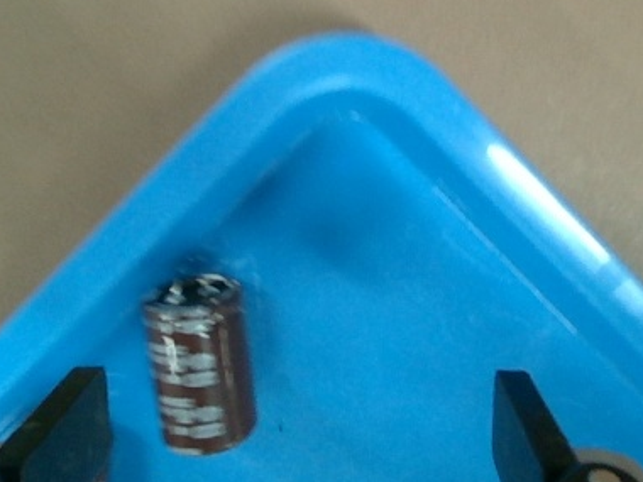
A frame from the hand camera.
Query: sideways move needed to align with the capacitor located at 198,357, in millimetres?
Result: 28mm to the left
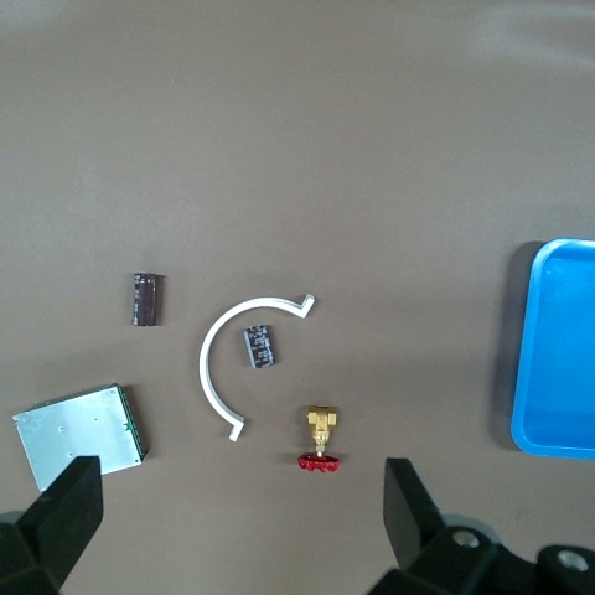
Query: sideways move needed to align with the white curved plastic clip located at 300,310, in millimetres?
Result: 42mm to the right
